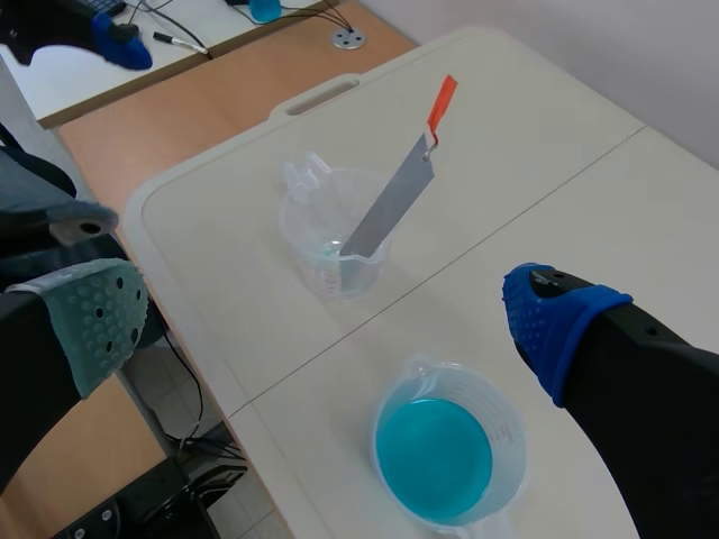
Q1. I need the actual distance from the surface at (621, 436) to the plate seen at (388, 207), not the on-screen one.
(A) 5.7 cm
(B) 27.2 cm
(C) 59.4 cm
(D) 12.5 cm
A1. B

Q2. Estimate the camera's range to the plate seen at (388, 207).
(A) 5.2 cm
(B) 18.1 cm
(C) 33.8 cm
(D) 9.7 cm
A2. C

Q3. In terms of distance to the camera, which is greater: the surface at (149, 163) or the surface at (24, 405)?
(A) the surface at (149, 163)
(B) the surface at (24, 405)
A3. A

